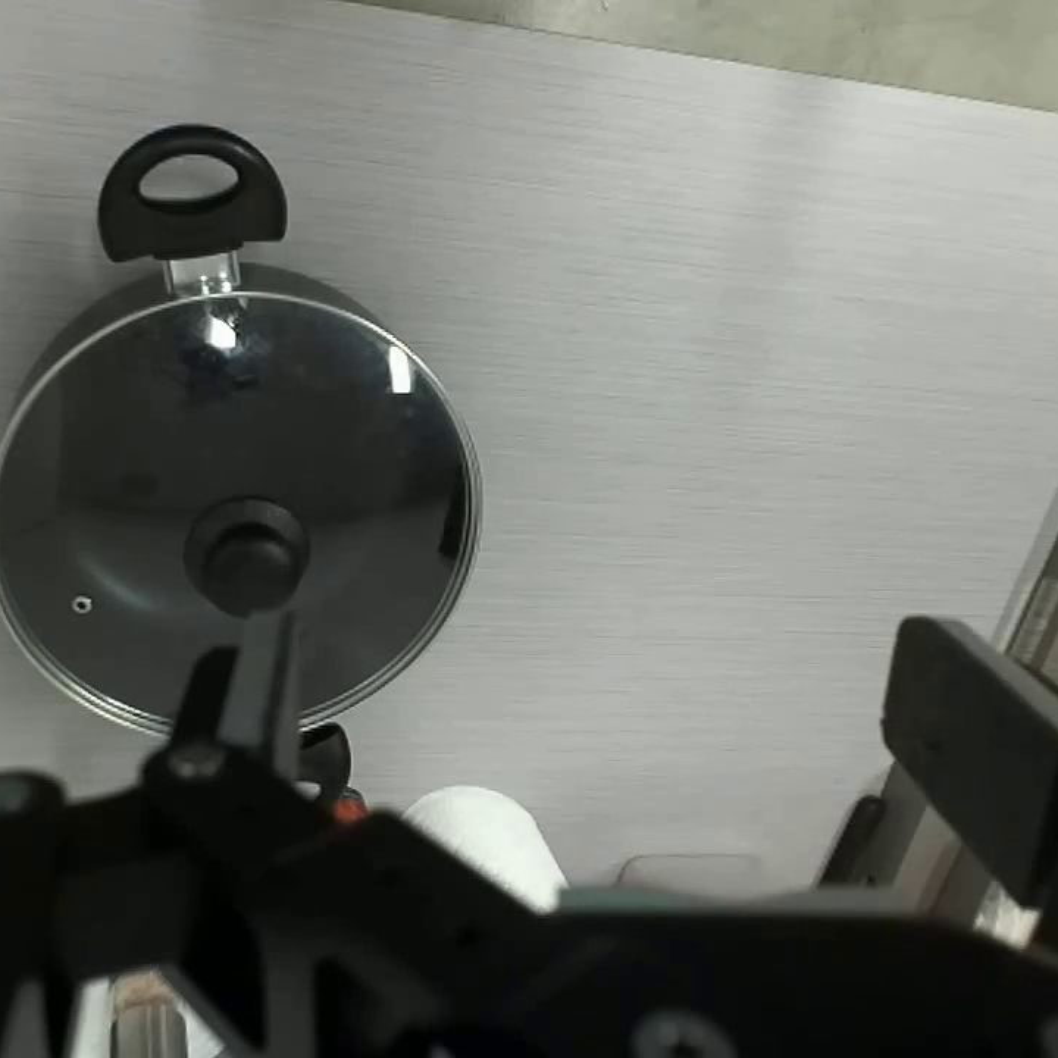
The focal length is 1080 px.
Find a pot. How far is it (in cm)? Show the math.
Position in the image: (231, 482)
Endpoints: (146, 729), (323, 284)
Apparent size = √((323 - 146)² + (729 - 284)²) = 479 px
True size ≈ 25.5 cm
Depth = focal length · true size / apparent size = 1080 · 25.5 / 479 = 57.5 cm
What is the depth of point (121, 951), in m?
0.113
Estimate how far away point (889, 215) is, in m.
0.656
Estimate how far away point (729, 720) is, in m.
0.813
